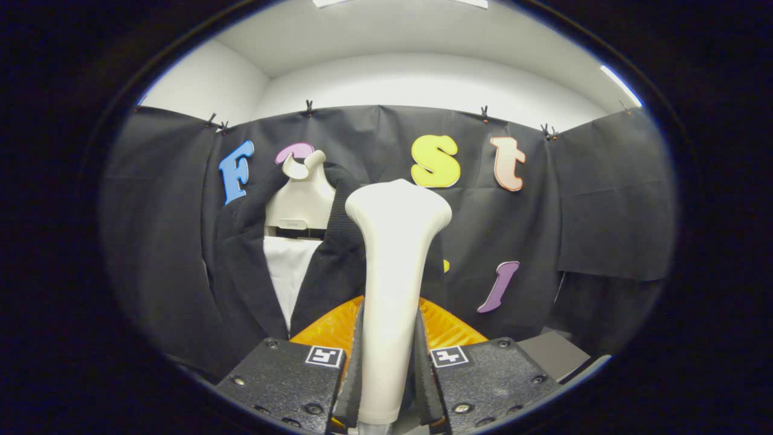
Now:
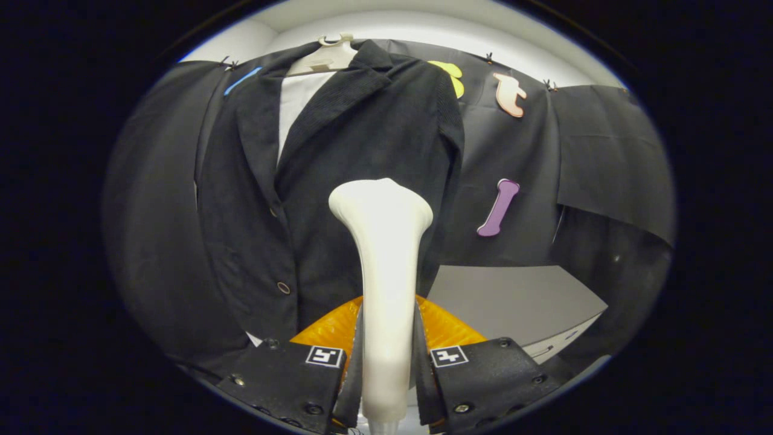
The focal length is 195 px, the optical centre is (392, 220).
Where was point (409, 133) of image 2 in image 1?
hidden
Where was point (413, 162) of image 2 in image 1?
hidden
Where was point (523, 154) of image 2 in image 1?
[522, 231]
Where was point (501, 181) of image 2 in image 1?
[500, 266]
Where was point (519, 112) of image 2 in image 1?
[518, 184]
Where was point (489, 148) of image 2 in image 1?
[487, 235]
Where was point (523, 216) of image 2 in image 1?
[523, 289]
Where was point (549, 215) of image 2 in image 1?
[550, 282]
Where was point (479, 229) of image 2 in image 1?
[480, 309]
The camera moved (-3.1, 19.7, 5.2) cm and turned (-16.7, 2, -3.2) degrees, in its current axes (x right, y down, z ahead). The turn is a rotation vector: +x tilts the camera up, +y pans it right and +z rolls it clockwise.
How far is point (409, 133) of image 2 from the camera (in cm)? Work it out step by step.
In image 1: hidden, so can't triangulate
Estimated depth ≈ 20.8 cm
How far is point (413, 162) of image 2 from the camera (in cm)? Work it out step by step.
In image 1: hidden, so can't triangulate
Estimated depth ≈ 21.6 cm
